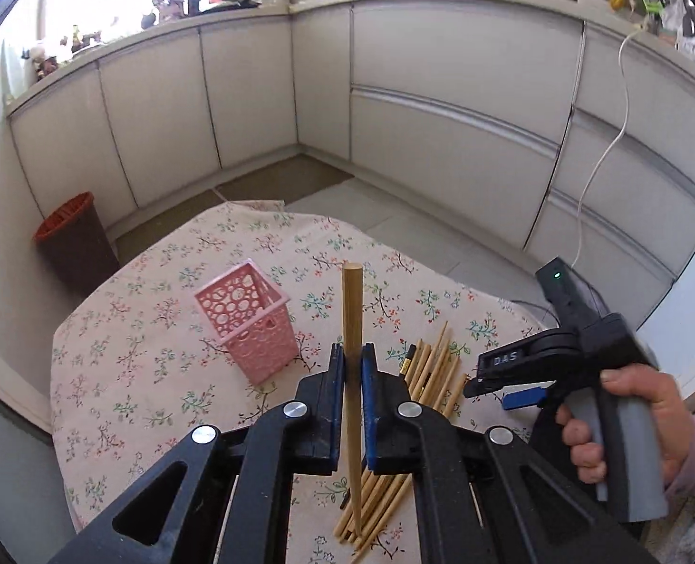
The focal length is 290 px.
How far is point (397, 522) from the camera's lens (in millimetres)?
196

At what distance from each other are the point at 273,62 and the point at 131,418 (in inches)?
50.80

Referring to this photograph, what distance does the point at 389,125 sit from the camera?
0.859 meters

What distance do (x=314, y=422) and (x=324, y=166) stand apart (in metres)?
1.320

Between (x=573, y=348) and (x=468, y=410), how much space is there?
162 mm

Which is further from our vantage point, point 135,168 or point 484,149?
point 135,168

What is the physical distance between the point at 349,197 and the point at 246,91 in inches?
25.18

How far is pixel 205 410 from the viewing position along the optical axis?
275 millimetres

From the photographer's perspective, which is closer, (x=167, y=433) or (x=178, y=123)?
(x=167, y=433)

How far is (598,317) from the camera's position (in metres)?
0.136

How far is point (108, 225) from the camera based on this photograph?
0.873 m

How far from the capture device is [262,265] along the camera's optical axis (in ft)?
1.427

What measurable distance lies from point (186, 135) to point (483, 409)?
1.237 metres

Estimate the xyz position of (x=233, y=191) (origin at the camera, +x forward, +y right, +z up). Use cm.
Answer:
(113.3, -48.4, 38.1)

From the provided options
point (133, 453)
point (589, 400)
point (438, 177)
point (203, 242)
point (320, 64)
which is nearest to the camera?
point (589, 400)

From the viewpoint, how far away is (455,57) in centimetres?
55.4

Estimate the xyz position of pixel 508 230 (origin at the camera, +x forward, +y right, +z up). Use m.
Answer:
(0.728, 0.452, 0.147)

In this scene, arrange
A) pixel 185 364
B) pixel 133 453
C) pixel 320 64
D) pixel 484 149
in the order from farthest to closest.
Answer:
1. pixel 320 64
2. pixel 484 149
3. pixel 185 364
4. pixel 133 453

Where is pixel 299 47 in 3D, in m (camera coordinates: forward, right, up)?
(0.924, -0.207, 0.977)

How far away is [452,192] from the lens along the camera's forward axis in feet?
2.688

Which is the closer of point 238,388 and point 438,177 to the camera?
point 238,388

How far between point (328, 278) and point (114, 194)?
1021 mm

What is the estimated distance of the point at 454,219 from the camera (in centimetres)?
90.2
